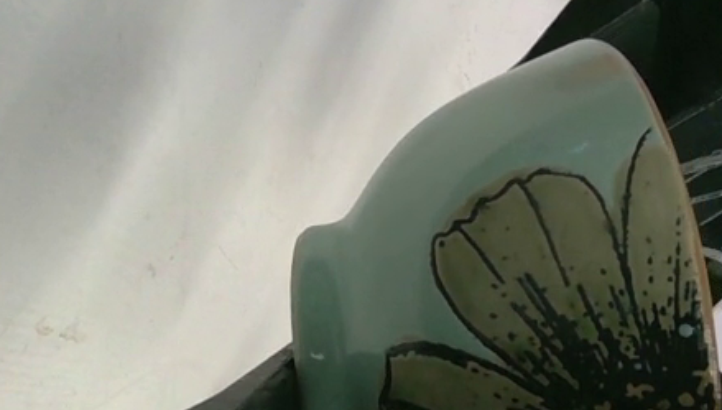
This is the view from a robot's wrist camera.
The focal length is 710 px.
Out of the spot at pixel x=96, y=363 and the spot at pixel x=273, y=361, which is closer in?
The spot at pixel x=273, y=361
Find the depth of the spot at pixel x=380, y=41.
480 mm
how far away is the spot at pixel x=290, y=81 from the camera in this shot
399 mm
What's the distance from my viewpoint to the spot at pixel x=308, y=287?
122 mm
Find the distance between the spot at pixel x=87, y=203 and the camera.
296 mm
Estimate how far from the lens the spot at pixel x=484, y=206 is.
109 mm
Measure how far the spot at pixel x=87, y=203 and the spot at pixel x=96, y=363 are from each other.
72 mm
